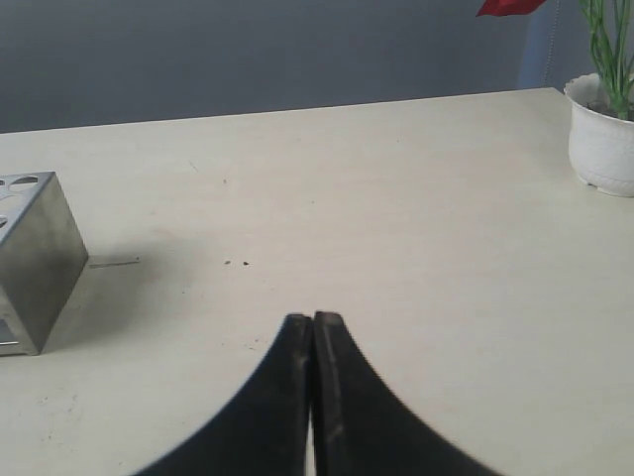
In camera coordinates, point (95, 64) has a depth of 90.7 centimeters.
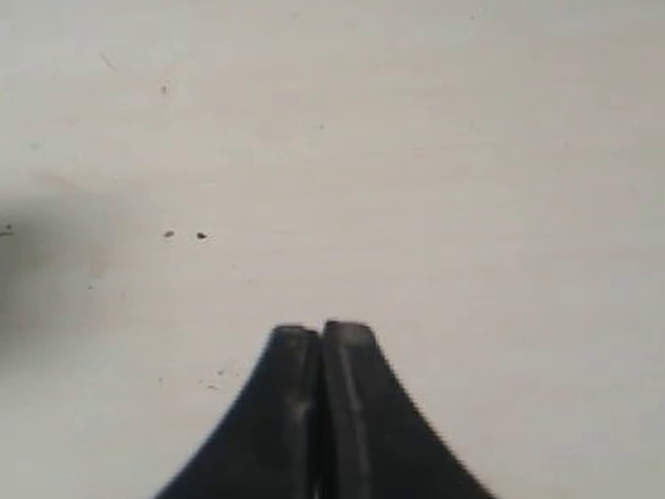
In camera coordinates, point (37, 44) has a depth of 56.0 centimeters.
